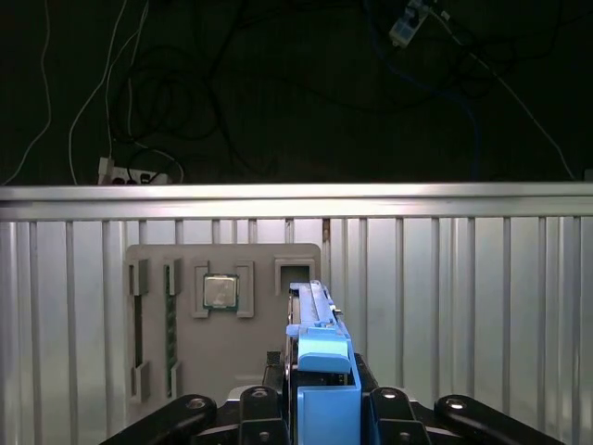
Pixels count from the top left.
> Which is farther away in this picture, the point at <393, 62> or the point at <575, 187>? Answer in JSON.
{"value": "point at <393, 62>"}
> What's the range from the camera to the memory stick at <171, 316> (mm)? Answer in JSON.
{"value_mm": 382}
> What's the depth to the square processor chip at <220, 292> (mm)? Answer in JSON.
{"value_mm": 378}
